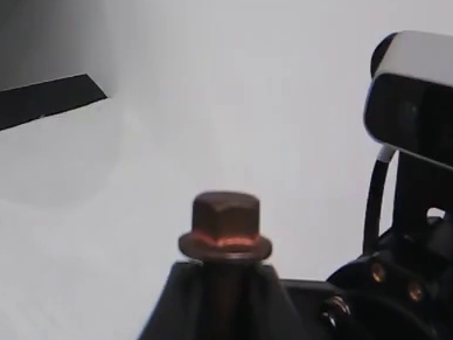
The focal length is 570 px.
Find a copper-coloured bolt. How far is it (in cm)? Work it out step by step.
Position in the image: (224, 234)
Endpoints: (224, 261), (226, 192)
Size in pixels = √((226 − 224)² + (261 − 192)²) = 69 px
Actual size ≈ 1.2 cm
Depth = focal length × actual size / size in pixels = 570 × 1.2 / 69 = 9.9 cm
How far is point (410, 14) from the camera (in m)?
0.52
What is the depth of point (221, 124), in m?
0.65
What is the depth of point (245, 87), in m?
0.62
